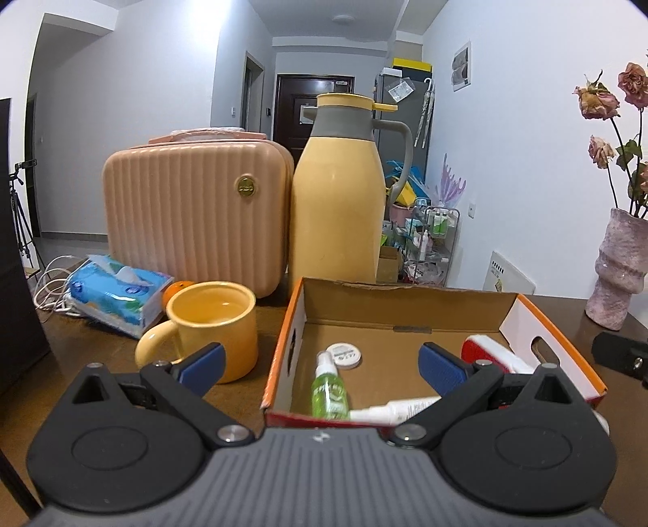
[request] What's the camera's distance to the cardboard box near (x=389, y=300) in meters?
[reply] 0.398m
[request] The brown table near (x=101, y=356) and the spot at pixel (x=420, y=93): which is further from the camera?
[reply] the spot at pixel (x=420, y=93)
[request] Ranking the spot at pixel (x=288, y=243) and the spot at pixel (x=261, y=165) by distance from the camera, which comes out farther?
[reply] the spot at pixel (x=288, y=243)
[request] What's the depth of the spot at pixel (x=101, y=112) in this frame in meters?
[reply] 2.180m
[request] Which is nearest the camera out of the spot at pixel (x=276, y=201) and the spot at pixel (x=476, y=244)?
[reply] the spot at pixel (x=276, y=201)
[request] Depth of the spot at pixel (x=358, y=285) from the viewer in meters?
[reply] 0.392m
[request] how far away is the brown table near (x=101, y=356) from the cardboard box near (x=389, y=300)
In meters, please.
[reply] 0.387m
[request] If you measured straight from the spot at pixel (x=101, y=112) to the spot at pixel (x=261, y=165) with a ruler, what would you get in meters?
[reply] 3.233m
